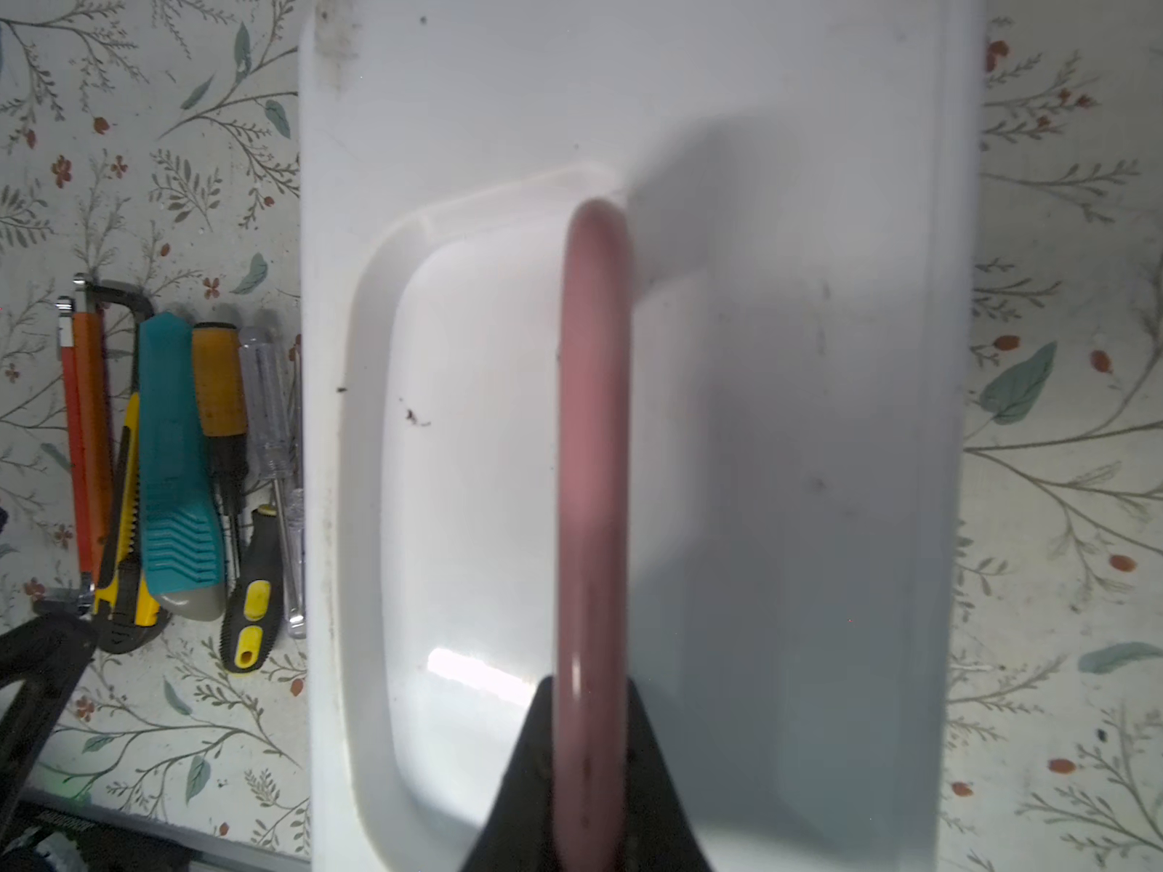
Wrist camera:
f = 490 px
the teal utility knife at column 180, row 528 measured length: 15.7 centimeters
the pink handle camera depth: 5.9 centimeters
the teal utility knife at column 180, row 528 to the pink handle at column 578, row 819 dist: 30.2 centimeters
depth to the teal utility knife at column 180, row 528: 26.5 centimeters
